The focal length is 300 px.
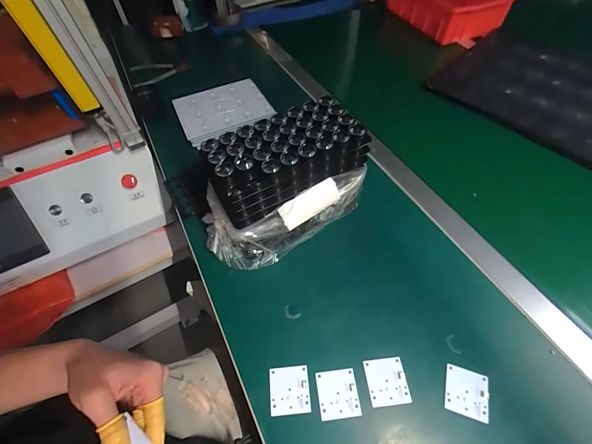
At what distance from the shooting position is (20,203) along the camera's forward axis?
565 millimetres

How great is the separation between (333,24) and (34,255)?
3.468 ft

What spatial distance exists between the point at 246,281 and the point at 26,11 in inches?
17.95

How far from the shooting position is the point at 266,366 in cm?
35.5

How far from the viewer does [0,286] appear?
58.8 centimetres

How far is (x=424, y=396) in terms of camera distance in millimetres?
332

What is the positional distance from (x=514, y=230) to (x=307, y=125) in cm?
41.9

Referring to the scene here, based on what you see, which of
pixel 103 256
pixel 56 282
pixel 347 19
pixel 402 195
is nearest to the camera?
pixel 402 195

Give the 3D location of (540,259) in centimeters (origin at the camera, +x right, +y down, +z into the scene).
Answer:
(39.9, 6.1, 48.6)

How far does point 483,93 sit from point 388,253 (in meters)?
0.44

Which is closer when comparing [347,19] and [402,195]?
[402,195]

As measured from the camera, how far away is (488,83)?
2.042 feet

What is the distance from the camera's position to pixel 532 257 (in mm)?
491

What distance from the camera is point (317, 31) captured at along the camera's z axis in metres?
1.00

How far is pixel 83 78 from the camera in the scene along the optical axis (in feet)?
1.56

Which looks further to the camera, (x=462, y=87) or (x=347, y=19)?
(x=347, y=19)

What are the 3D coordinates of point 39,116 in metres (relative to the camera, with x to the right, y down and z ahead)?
(-0.489, -0.202, 0.568)

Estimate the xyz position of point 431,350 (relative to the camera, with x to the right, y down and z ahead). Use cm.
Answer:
(16.2, 15.4, 35.7)

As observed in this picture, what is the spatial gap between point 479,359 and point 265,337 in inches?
10.05

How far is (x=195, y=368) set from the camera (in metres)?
0.45

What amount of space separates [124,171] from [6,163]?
0.636ft

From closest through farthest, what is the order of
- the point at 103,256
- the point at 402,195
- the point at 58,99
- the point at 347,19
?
1. the point at 402,195
2. the point at 58,99
3. the point at 103,256
4. the point at 347,19

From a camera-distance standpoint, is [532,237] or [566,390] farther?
[532,237]
